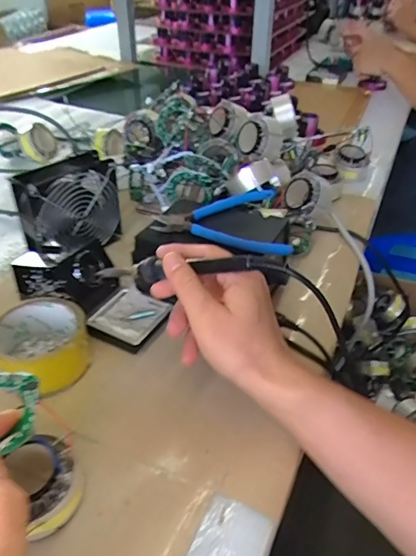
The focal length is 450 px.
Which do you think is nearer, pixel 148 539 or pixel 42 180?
pixel 148 539

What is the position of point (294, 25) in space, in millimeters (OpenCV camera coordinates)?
(288, -835, 1480)

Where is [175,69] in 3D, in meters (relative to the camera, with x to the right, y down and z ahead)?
(-0.104, -0.662, 1.417)

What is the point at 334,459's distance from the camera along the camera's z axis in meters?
0.346

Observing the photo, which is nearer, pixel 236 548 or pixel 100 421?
pixel 236 548

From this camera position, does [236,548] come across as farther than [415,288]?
No

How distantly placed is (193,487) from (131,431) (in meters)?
0.070

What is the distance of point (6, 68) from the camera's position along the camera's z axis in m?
1.679

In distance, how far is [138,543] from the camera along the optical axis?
330 millimetres

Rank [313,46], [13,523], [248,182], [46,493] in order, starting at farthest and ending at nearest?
[313,46] → [248,182] → [46,493] → [13,523]

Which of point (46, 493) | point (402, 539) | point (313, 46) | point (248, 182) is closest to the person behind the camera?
point (46, 493)

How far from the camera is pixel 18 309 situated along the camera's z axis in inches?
17.41

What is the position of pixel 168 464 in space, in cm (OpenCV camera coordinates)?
(-3.2, 14.9, 35.7)

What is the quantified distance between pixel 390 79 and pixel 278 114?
52.3 cm

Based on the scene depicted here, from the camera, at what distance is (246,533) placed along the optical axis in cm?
32.2

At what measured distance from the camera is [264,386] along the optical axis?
1.106 feet

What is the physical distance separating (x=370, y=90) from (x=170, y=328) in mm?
1047

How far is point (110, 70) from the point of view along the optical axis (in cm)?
130.7

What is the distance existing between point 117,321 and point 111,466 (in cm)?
15.1

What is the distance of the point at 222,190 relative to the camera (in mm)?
646

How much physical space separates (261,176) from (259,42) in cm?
75.2

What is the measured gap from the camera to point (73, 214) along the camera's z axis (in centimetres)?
53.2

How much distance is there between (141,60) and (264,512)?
150.2cm
